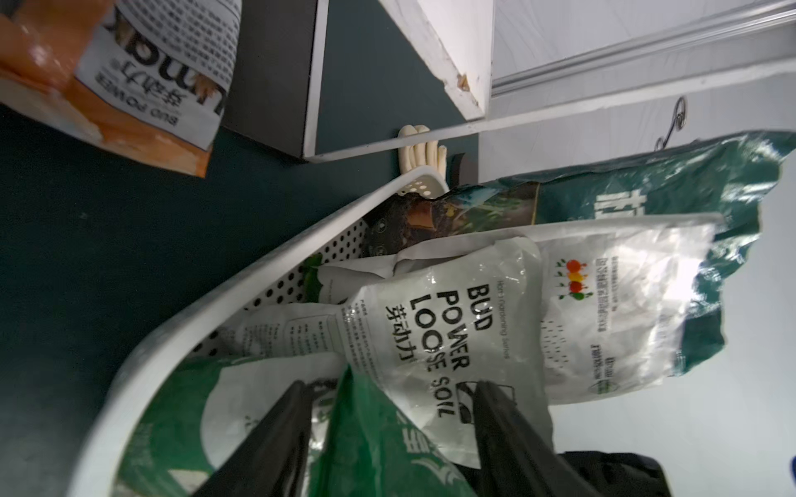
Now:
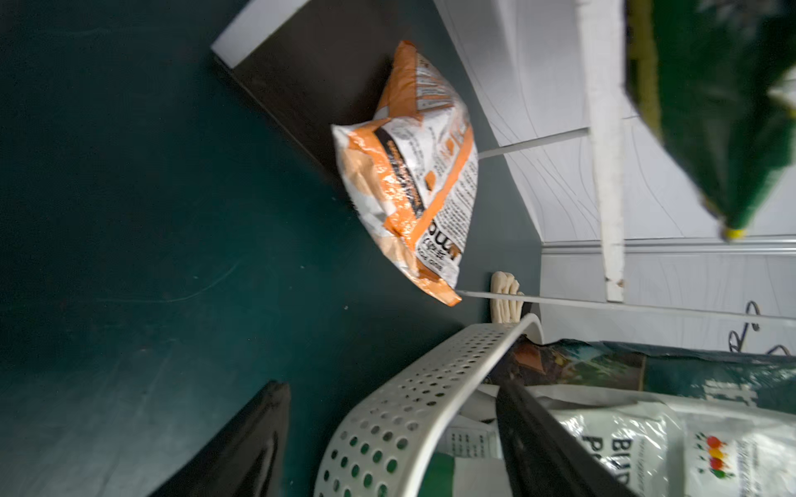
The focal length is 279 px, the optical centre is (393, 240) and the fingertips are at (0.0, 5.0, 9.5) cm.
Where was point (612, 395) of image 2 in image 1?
[474, 240]
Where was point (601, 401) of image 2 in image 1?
[464, 250]
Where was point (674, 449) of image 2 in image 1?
[535, 282]
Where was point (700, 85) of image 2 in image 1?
out of view
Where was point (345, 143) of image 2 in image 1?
out of view
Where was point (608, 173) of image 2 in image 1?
out of view
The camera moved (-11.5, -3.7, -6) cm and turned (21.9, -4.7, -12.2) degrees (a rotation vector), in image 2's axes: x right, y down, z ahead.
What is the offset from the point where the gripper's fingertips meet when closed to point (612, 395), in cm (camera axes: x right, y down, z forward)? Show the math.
In image 1: (474, 240)
Lens distortion: small
Without the rotation = (474, 240) rotated by (-21.9, 4.7, 12.2) degrees = (494, 376)
Parallax in x = 494 - 612 = -118 px
Pixels from centre = 494 - 393 = 101 px
Depth = (focal length * move right - pixels from centre * move ahead) / parallax = (279 * (-11.5) - 101 * (-6)) / (-118) = (-3208.5 - (-606)) / (-118) = -2602.5 / (-118) = 22.1 cm
Right of the camera ~ 17.4 cm
Down from the camera ~ 11.6 cm
From the fingertips = (right, down, depth) - fingertips = (17.4, 11.6, 22.1) - (0.0, 5.0, 9.5) = (17.4, 6.6, 12.6) cm
Would closing now pinch that exact spot? no
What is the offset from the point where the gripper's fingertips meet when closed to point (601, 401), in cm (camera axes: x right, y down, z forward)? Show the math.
In image 1: (464, 250)
Lens distortion: small
Without the rotation = (464, 250) rotated by (-21.9, 4.7, 12.2) degrees = (481, 385)
Parallax in x = 481 - 601 = -120 px
Pixels from centre = 481 - 393 = 88 px
Depth = (focal length * move right - pixels from centre * move ahead) / parallax = (279 * (-11.5) - 88 * (-6)) / (-120) = (-3208.5 - (-528)) / (-120) = -2680.5 / (-120) = 22.3 cm
Right of the camera ~ 16.7 cm
Down from the camera ~ 12.1 cm
From the fingertips = (right, down, depth) - fingertips = (16.7, 12.1, 22.3) - (0.0, 5.0, 9.5) = (16.7, 7.1, 12.8) cm
Would closing now pinch that exact spot? no
